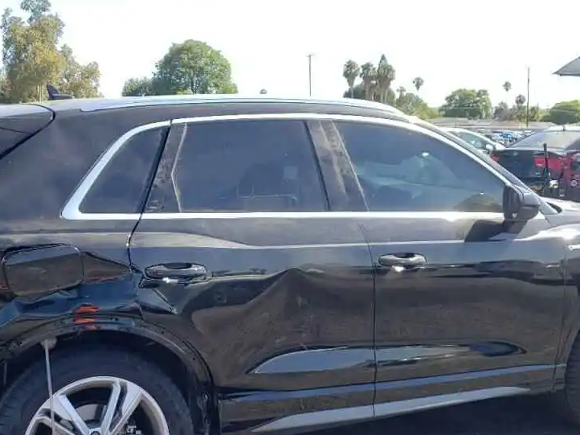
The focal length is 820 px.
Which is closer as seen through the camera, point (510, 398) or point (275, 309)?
point (275, 309)

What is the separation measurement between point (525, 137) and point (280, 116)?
12.5 metres

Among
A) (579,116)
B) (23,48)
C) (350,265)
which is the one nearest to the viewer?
(350,265)

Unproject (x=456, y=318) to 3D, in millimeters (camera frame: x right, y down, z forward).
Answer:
(816, 499, 4092)

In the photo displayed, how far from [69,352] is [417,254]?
1.71 m

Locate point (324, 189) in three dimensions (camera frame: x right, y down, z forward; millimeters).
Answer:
(158, -132, 3887)

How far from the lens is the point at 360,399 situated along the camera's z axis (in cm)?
383

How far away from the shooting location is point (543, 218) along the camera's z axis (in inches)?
177

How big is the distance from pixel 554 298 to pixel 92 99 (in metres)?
2.59

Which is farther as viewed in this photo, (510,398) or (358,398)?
(510,398)

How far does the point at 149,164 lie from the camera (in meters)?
3.52

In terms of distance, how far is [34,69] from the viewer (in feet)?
141

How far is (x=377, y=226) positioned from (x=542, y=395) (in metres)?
1.79

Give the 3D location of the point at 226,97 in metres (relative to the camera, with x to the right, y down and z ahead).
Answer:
(-0.30, -0.57, 3.94)

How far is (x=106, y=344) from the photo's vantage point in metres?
3.31

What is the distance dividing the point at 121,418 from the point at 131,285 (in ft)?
1.76

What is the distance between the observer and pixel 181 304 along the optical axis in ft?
11.0

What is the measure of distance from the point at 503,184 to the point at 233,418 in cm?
195

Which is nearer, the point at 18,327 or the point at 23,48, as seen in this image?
the point at 18,327

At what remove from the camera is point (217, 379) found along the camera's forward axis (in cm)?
349

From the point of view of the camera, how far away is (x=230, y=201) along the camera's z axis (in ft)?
12.0

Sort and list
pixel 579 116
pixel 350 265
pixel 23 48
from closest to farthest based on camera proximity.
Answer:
1. pixel 350 265
2. pixel 23 48
3. pixel 579 116

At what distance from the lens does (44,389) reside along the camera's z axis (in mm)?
3107
